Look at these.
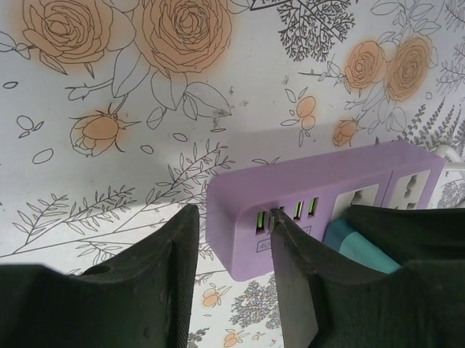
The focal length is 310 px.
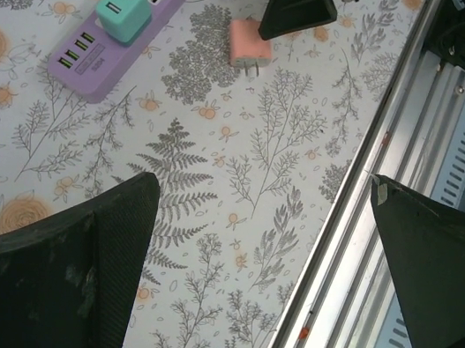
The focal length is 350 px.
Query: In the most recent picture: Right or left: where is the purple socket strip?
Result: left
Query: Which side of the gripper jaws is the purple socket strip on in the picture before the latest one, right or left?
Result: right
